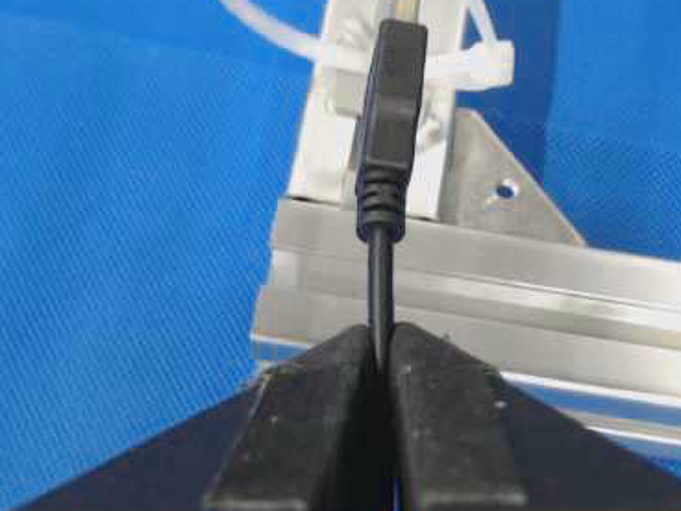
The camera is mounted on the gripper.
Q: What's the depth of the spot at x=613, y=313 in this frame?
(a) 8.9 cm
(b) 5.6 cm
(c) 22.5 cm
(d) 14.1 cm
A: c
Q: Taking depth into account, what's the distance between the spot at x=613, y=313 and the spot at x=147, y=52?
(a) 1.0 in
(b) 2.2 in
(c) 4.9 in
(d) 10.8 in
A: c
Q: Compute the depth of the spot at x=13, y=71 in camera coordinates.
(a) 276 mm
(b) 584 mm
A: a
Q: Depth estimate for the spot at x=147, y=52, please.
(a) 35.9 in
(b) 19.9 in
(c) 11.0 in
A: c
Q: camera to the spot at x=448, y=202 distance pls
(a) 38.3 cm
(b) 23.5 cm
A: b
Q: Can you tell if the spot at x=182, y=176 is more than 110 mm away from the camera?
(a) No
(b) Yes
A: b
